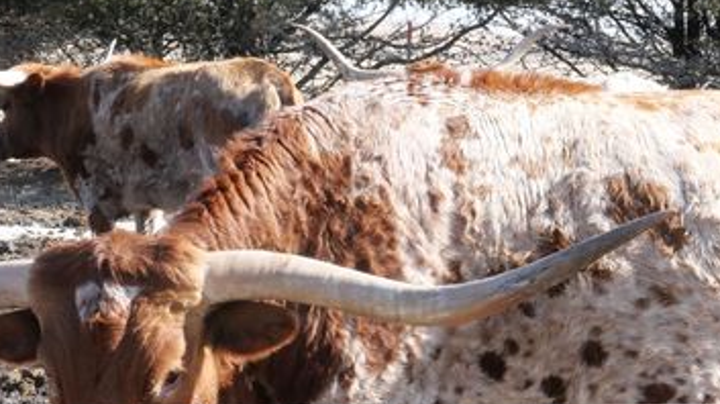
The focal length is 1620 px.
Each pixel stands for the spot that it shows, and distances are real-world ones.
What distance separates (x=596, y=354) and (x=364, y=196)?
29.1 inches

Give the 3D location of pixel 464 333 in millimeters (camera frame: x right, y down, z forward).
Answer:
(259, 327, 4017)

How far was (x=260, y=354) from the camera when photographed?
3552 mm

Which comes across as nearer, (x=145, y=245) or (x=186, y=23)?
(x=145, y=245)

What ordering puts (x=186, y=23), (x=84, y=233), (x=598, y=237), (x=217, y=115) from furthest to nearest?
(x=186, y=23) > (x=84, y=233) > (x=217, y=115) > (x=598, y=237)

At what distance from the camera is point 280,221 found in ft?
12.8

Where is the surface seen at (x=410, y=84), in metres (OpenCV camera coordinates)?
(0.14, -0.32, 4.37)

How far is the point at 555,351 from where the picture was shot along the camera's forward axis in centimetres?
412

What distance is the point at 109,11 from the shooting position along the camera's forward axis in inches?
801

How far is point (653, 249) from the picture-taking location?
422 cm

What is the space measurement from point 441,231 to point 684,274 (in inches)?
27.0

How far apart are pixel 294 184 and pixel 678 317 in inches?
42.6

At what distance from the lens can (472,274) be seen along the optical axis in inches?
159

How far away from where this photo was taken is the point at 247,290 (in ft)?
11.4

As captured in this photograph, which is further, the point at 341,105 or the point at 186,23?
the point at 186,23

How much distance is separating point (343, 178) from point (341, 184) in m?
0.02

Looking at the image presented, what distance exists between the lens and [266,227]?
3.86m

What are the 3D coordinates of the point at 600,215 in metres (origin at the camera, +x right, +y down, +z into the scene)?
(0.63, 0.03, 4.20)

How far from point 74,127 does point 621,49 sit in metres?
10.3

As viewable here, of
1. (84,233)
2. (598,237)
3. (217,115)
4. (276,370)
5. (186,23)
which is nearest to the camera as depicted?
(598,237)

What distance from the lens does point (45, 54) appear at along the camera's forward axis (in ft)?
66.3

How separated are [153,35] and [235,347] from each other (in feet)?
56.8

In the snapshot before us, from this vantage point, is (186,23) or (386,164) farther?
(186,23)
